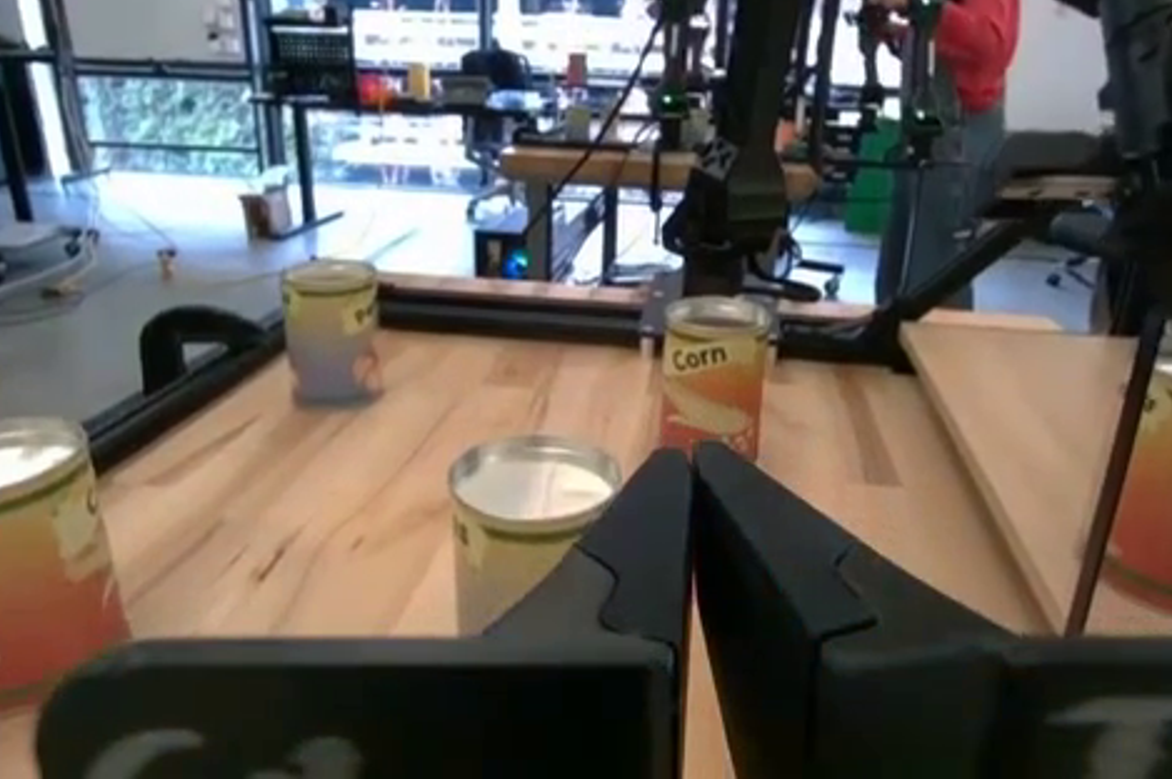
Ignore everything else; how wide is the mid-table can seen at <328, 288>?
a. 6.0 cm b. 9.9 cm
a
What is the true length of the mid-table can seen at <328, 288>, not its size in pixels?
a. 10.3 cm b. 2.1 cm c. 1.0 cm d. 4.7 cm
a
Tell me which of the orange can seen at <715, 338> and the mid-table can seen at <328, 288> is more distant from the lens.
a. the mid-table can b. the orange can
a
